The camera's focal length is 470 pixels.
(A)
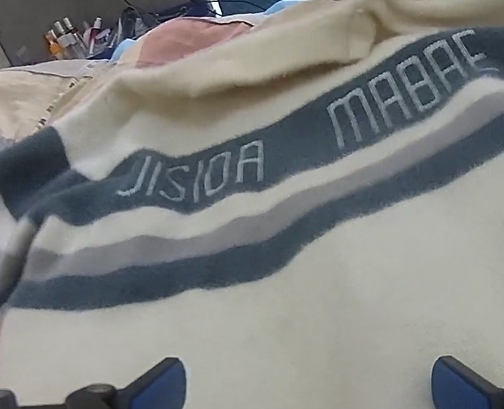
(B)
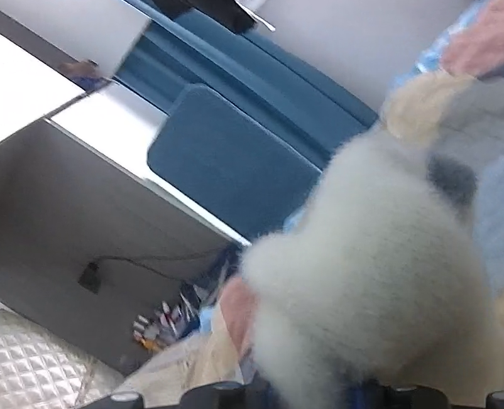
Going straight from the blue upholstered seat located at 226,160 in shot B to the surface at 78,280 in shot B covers 75.8 cm.
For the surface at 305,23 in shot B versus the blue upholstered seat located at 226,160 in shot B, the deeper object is the surface at 305,23 in shot B.
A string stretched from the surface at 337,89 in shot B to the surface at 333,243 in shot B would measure 240.4 cm.
